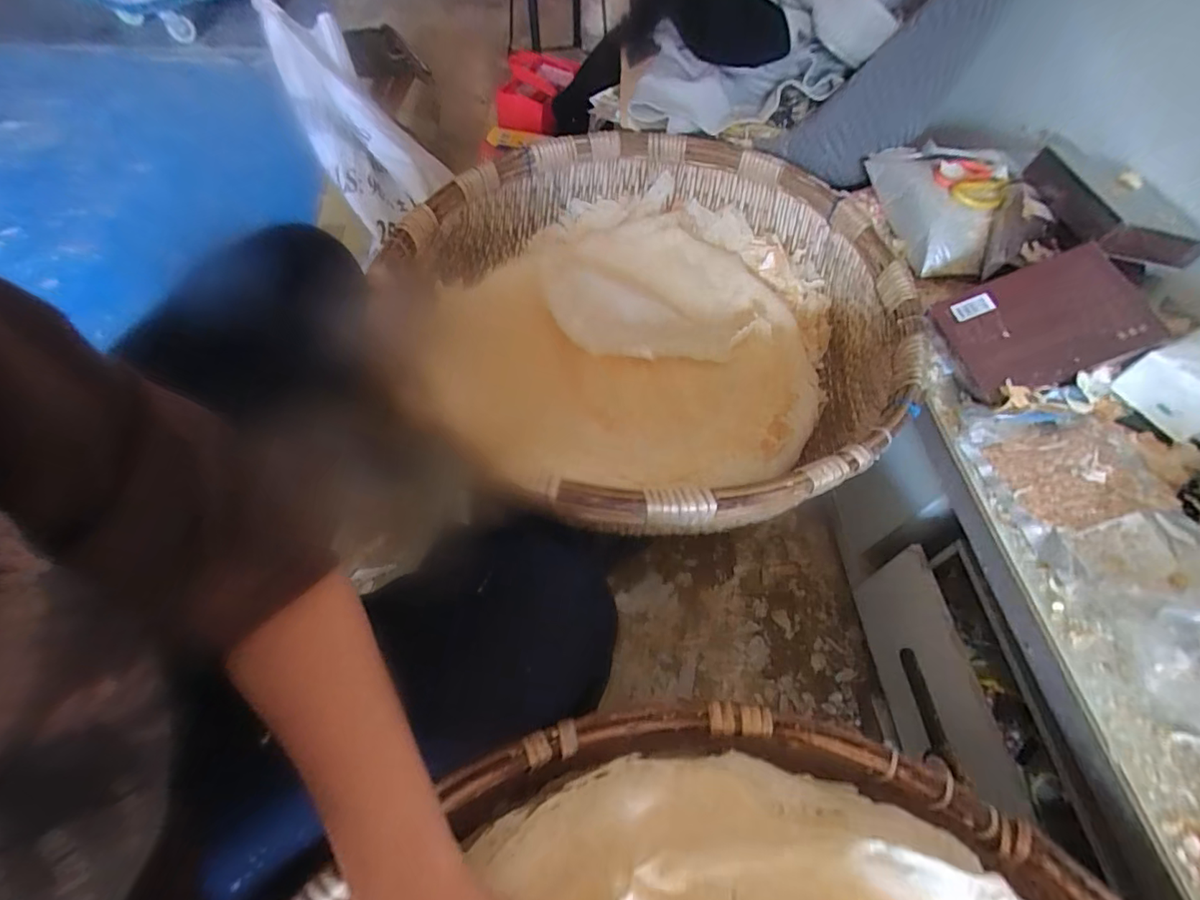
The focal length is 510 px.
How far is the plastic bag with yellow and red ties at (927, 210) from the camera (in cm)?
74.2
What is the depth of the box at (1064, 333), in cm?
57.3
